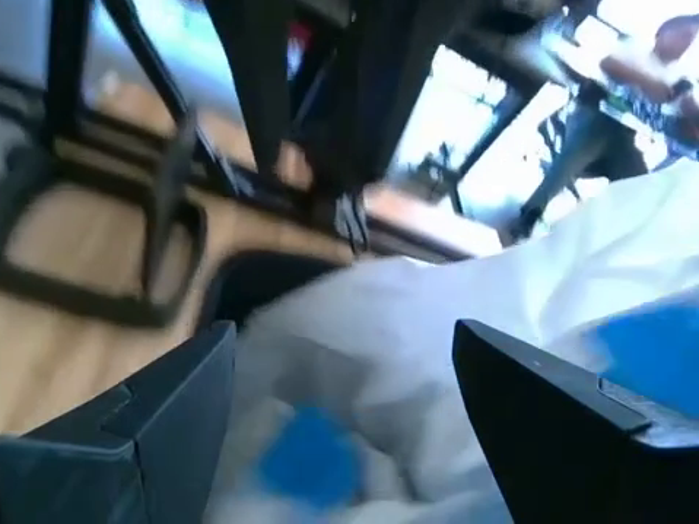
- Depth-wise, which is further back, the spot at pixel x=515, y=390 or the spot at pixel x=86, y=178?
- The spot at pixel x=86, y=178.
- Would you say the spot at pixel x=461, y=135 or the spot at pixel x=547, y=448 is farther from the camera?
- The spot at pixel x=461, y=135.
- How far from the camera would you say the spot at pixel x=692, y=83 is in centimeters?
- 265.0 cm.
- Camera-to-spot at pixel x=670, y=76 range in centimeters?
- 260.9 cm.
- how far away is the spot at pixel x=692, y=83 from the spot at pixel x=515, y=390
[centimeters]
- 326.3 cm.
